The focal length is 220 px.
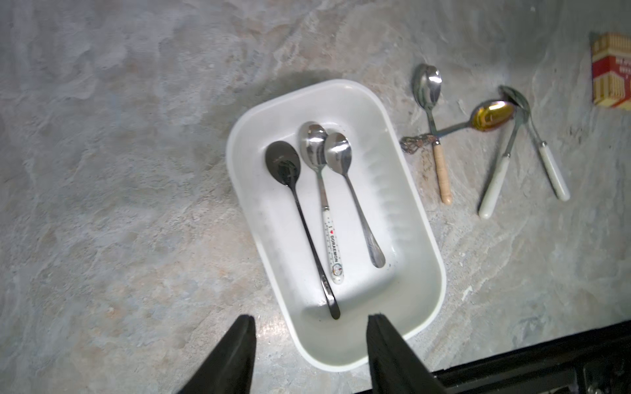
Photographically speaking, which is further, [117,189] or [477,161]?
[477,161]

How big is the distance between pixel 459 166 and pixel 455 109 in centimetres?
7.6

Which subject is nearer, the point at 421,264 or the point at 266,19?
the point at 421,264

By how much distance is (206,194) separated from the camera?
0.256 metres

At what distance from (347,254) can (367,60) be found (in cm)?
24.2

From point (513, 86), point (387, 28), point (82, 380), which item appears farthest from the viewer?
point (513, 86)

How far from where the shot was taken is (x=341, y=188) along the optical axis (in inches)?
10.91

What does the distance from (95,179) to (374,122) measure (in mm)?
309

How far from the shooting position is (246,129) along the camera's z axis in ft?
0.697

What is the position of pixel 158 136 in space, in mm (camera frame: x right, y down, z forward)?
(-175, -68, 252)

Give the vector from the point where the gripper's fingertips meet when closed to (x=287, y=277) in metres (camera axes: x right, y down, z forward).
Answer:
(-0.029, 0.035, 0.166)

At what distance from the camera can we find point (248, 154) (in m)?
0.249

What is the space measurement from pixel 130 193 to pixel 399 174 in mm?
295

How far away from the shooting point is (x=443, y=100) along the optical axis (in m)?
0.310

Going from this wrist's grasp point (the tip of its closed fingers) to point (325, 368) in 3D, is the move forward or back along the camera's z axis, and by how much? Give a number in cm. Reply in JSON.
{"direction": "forward", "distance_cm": 10.3}

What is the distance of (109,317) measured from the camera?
0.235 m

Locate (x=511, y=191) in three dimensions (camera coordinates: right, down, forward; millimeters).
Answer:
(283, -11, 312)

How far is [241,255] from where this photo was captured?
0.846 ft

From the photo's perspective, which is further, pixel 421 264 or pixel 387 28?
pixel 387 28

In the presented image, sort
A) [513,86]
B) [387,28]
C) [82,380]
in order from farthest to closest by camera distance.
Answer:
[513,86] → [387,28] → [82,380]

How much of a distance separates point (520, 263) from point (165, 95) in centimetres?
50.6

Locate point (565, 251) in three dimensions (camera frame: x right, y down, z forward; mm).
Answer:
(368, 69, 320)

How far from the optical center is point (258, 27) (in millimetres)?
276

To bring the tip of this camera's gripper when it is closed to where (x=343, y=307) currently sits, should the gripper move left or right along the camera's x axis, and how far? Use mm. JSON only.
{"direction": "right", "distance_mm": 38}

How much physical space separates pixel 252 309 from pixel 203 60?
28.1cm

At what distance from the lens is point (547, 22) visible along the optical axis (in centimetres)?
34.5

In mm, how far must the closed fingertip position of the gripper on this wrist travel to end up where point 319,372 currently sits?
221
